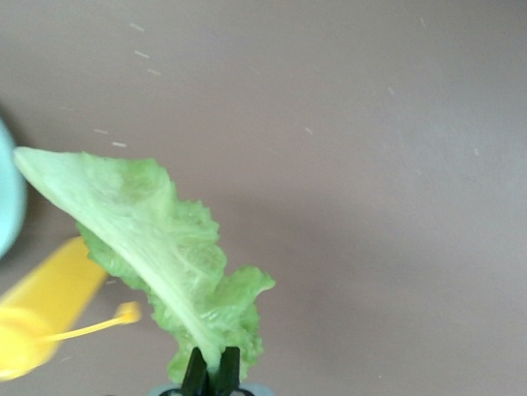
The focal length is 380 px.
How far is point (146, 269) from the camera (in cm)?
12.8
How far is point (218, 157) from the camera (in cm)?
33.5
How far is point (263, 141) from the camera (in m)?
0.332
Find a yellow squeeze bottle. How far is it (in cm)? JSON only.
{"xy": [14, 336], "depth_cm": 20.3}
